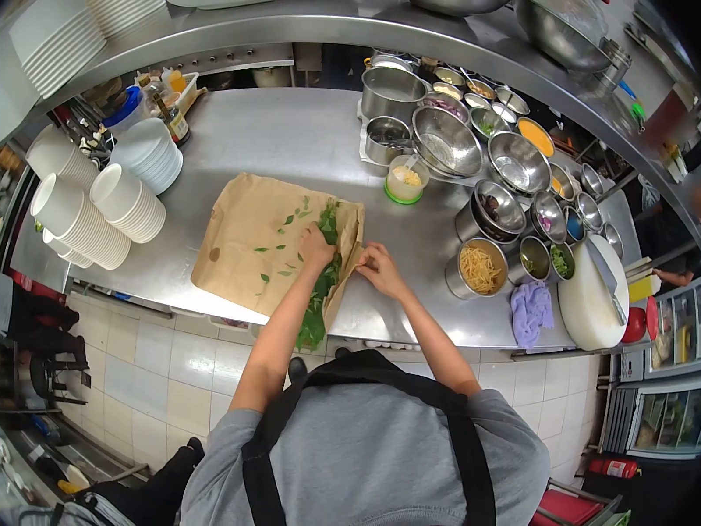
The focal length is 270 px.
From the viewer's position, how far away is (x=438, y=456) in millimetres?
181

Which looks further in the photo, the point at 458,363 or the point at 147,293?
the point at 147,293

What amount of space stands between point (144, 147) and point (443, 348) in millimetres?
838

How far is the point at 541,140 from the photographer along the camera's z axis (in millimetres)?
713

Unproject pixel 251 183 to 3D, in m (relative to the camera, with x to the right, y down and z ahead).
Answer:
(-0.255, -0.210, 0.650)

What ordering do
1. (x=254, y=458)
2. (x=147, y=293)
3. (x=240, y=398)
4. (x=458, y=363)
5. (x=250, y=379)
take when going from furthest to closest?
1. (x=147, y=293)
2. (x=458, y=363)
3. (x=250, y=379)
4. (x=240, y=398)
5. (x=254, y=458)

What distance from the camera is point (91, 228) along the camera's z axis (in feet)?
1.403

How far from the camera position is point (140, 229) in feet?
1.777

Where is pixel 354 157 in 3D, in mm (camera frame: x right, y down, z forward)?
(13, -296, 717)

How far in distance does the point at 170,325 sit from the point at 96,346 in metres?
0.827

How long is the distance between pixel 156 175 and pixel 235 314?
1.459ft

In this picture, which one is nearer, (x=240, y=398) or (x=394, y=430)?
(x=394, y=430)

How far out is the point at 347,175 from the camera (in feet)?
2.303

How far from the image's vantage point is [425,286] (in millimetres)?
690

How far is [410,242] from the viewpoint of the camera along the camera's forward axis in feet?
2.257

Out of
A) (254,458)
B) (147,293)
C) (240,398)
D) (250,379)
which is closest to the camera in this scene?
(254,458)

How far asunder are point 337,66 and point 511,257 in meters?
1.360

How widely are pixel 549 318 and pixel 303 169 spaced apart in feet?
2.711

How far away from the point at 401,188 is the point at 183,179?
25.68 inches

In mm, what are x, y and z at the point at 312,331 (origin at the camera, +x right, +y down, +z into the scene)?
(-77, 142, 540)

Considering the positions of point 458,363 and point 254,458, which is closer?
point 254,458

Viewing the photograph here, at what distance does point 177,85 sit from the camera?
67.5 centimetres

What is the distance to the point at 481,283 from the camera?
58.3cm
